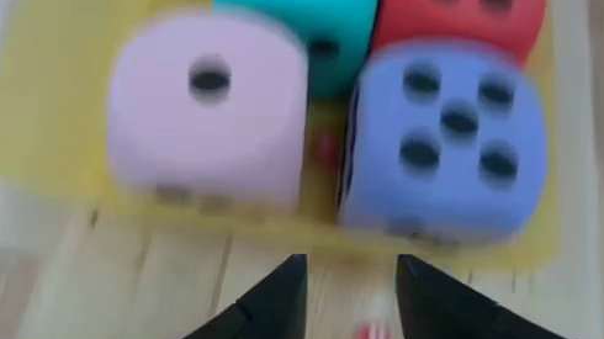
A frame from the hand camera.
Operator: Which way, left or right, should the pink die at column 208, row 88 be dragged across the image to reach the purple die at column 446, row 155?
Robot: Right.
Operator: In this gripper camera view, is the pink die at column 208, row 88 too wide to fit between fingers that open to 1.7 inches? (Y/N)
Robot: Y.
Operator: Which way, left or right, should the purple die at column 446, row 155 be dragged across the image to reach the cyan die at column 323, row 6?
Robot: Left.
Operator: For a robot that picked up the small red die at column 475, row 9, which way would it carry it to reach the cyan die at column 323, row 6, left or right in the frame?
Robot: Left.
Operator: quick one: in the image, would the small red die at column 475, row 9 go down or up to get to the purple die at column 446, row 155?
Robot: Down.
